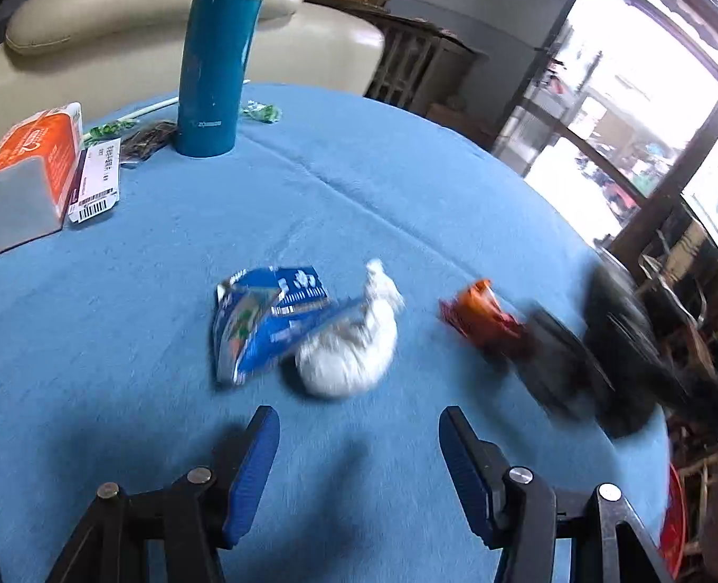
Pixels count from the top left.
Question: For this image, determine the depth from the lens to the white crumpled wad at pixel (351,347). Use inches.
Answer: 5.7

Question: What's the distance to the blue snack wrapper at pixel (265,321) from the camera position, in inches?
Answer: 5.8

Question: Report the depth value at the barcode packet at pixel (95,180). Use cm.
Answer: 19.0

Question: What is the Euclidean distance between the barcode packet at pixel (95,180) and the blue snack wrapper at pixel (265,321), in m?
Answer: 0.208

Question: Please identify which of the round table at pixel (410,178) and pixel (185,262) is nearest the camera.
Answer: pixel (185,262)

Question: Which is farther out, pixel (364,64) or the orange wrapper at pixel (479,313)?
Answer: pixel (364,64)

